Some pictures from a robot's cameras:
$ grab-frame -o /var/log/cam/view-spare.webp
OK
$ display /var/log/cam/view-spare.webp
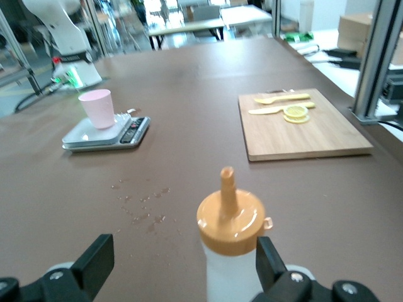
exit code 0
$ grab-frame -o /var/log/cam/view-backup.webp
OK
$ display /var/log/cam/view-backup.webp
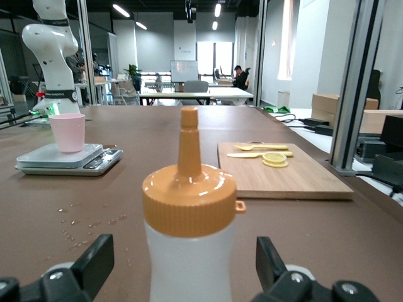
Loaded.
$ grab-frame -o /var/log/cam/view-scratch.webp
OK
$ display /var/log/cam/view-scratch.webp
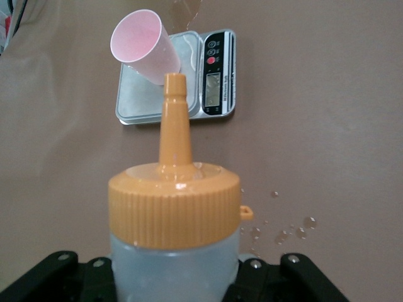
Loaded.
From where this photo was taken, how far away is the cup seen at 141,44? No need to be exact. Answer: Roughly 345 mm
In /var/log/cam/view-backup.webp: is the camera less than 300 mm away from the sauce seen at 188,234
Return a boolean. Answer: True
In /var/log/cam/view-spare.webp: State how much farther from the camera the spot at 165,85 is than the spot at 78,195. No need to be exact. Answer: Roughly 518 mm
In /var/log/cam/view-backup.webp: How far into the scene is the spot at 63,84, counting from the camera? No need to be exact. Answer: Roughly 1039 mm
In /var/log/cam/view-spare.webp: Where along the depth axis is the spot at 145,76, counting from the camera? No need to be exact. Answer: Roughly 1143 mm
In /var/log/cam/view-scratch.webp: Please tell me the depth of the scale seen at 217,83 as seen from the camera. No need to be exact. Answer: Roughly 370 mm
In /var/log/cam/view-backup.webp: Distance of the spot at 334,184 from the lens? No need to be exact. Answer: Roughly 474 mm
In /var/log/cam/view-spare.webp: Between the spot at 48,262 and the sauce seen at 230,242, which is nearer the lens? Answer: The sauce seen at 230,242
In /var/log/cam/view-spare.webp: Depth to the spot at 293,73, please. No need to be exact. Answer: Roughly 932 mm
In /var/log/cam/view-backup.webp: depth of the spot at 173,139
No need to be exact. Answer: Roughly 853 mm
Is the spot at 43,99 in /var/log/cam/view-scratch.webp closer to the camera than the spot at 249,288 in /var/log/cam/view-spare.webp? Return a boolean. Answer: False
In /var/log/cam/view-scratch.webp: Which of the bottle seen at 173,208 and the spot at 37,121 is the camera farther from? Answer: The spot at 37,121
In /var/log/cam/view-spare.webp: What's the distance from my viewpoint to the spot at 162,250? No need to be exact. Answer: Roughly 352 mm
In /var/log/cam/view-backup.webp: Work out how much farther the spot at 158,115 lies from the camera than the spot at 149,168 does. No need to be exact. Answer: Roughly 761 mm
